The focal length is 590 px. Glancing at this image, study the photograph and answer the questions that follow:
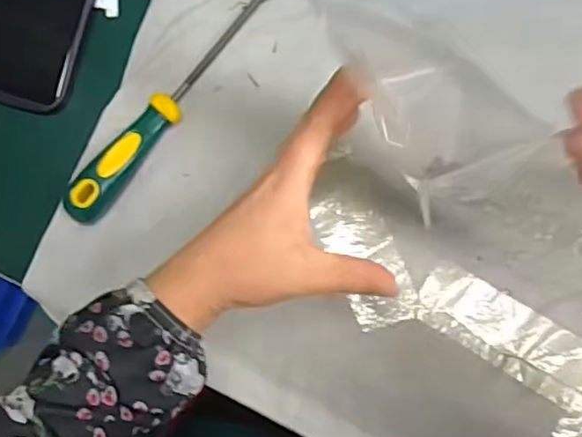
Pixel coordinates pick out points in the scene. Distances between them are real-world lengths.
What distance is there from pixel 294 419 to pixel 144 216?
18.2 cm

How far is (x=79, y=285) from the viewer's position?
1.380ft

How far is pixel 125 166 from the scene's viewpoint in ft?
1.361

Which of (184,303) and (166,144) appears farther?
(166,144)

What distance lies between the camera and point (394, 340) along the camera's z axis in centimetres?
42.7

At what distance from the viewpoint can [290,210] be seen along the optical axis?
0.303m

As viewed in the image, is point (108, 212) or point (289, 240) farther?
point (108, 212)

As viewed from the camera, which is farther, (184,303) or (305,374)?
(305,374)

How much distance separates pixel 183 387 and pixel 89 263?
0.161m

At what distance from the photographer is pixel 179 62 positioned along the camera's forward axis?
43.1 cm

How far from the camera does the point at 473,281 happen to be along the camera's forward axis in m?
0.431

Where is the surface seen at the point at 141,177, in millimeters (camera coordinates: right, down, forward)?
(-109, -28, 422)

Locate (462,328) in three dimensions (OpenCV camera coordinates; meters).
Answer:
(0.116, 0.078, 0.427)

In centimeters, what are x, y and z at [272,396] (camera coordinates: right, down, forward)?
(-1.5, 13.0, 42.0)

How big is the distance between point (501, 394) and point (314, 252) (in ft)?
0.676

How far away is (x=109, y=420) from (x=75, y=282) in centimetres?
17.0

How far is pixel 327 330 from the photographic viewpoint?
0.422m

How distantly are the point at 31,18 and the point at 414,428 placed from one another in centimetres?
40.2

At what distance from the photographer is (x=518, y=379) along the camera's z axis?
0.424m

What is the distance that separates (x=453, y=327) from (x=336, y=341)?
3.16 inches

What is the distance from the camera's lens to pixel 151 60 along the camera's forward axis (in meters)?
0.433
